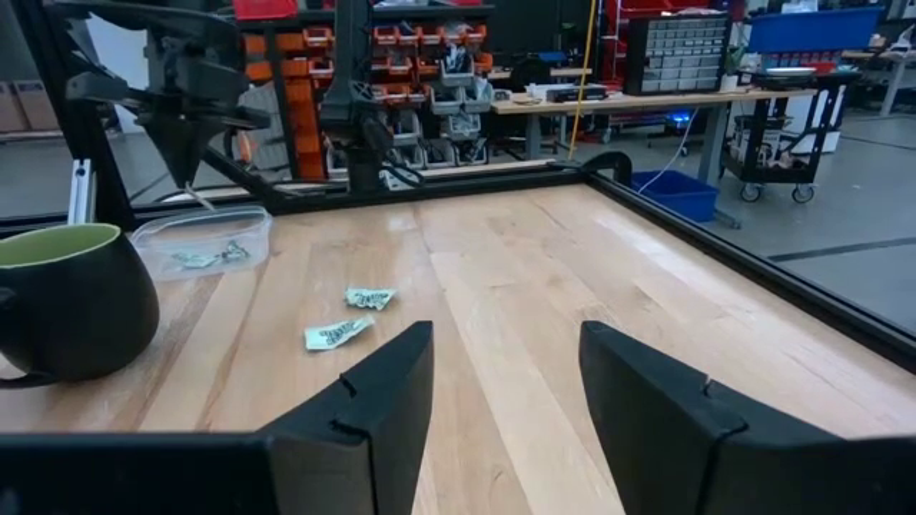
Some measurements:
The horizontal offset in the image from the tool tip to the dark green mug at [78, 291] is 11.0 inches left.
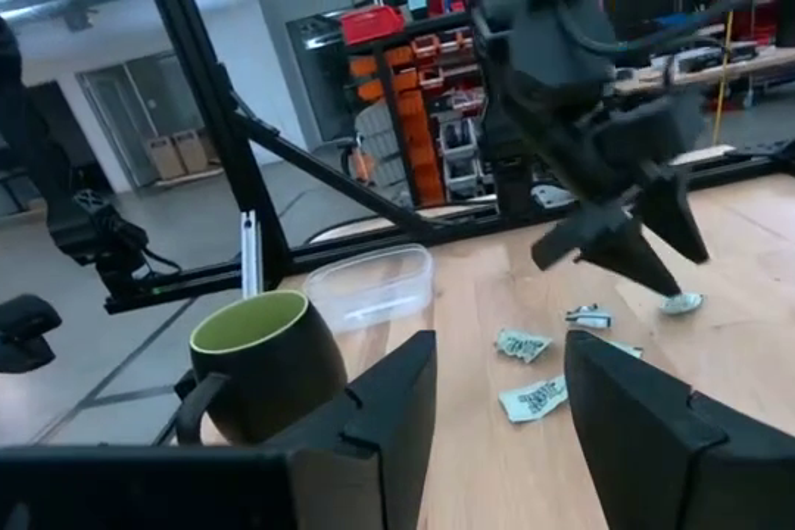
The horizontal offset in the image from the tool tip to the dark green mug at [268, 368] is 5.2 inches left.
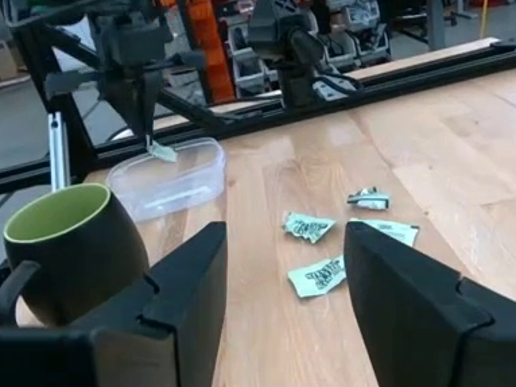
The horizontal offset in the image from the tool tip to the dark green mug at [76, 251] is 5.1 inches left.
